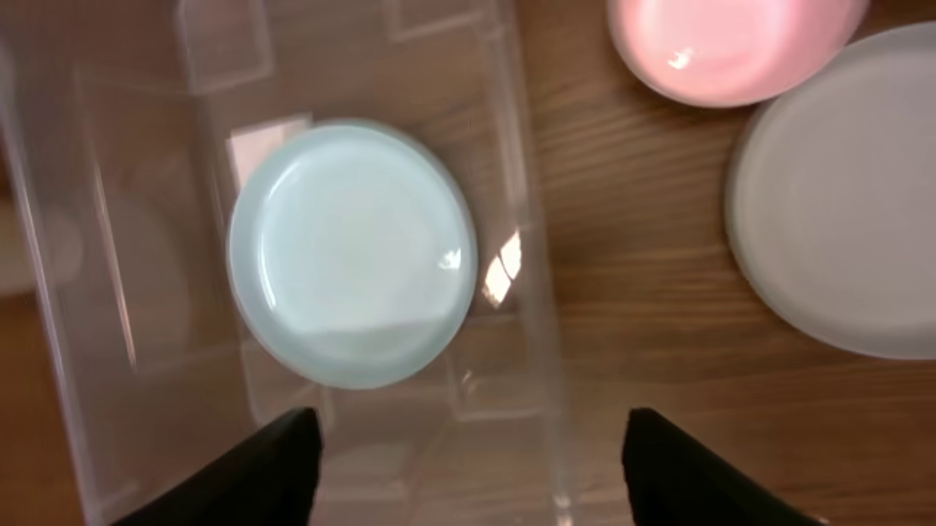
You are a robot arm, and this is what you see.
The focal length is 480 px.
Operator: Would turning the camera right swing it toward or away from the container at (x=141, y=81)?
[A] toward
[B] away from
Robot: B
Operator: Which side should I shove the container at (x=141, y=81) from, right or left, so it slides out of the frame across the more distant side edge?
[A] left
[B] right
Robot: A
